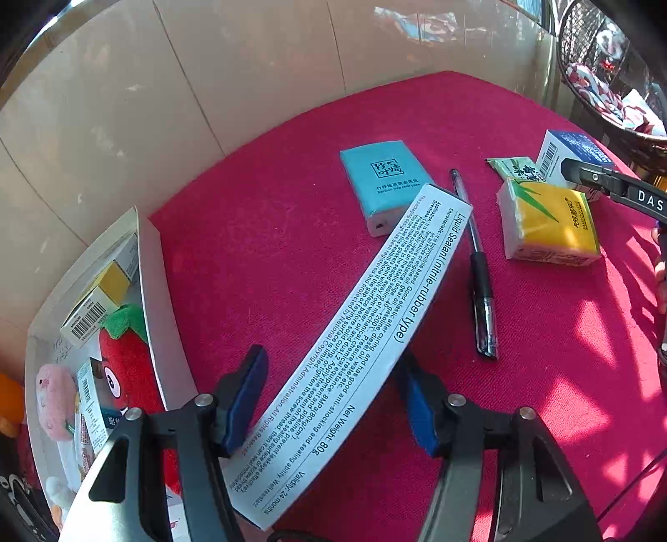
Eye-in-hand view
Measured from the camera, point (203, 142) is 23.0 cm away.
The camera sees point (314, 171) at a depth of 20.9 cm.
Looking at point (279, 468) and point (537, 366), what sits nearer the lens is point (279, 468).
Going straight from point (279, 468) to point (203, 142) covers 29.9 cm.
